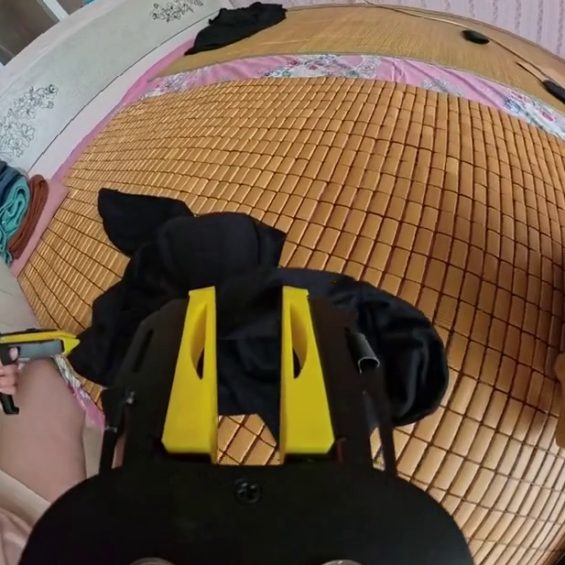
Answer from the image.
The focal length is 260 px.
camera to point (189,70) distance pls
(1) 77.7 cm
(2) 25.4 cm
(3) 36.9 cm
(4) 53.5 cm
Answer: (1)
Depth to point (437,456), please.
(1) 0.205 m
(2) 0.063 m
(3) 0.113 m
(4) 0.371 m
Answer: (1)
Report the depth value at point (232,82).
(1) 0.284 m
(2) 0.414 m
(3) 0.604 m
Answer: (3)
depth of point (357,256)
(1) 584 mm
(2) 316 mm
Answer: (2)
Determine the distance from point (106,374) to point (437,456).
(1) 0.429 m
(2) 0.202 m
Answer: (1)
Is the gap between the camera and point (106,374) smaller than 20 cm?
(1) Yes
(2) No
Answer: (2)
